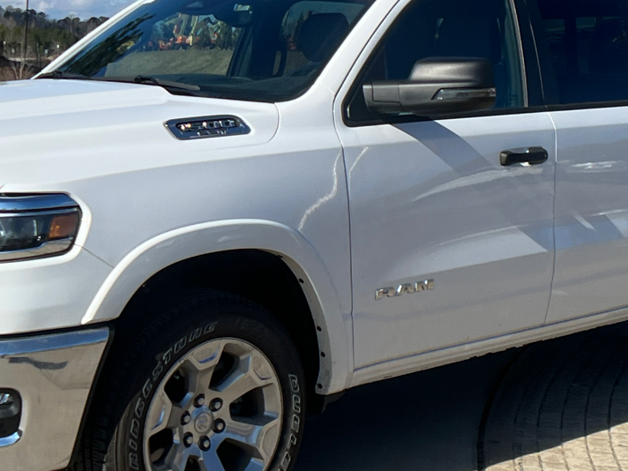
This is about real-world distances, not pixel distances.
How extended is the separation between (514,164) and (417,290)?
0.71 metres

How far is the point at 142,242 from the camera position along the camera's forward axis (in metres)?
3.83

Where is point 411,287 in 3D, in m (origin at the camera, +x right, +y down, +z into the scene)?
(0.37, 0.19, 4.64)

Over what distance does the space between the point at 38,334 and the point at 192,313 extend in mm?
557

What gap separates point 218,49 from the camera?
5108mm

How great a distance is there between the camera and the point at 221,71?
16.3ft

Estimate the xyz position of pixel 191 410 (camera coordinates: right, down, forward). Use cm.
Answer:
(-41, 59, 415)

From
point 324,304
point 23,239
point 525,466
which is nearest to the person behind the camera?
point 23,239

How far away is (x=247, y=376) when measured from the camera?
168 inches

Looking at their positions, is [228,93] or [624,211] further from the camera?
[624,211]

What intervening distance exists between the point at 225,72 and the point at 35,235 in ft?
5.03

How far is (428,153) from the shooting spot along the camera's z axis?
4651 mm

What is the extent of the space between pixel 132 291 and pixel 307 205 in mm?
750

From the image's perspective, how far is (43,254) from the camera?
3.66 meters

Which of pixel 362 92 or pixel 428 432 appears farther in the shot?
pixel 428 432

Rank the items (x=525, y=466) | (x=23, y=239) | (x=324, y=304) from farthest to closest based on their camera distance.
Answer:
1. (x=525, y=466)
2. (x=324, y=304)
3. (x=23, y=239)

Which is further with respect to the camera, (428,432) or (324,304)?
(428,432)

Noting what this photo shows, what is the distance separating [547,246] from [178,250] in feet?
6.13

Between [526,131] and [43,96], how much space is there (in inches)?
76.6

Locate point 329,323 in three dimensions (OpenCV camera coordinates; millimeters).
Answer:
(55, 314, 4420)

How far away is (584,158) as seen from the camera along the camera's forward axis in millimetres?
5271

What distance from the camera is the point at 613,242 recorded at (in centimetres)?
545

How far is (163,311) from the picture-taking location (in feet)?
13.1
